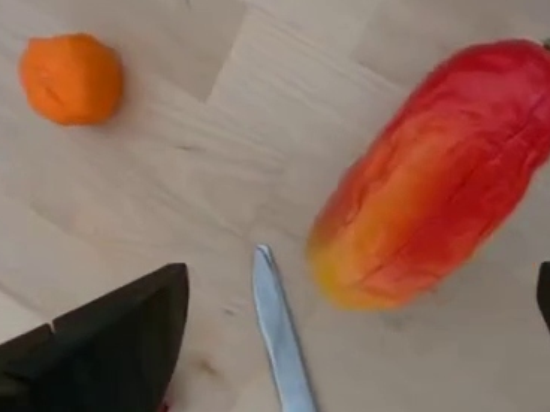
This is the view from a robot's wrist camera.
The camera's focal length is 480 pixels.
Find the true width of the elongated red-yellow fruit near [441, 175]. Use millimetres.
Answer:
48 millimetres
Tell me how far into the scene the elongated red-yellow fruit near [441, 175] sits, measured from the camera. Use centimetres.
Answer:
15.1 centimetres
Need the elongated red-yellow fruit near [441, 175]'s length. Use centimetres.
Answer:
11.0 centimetres
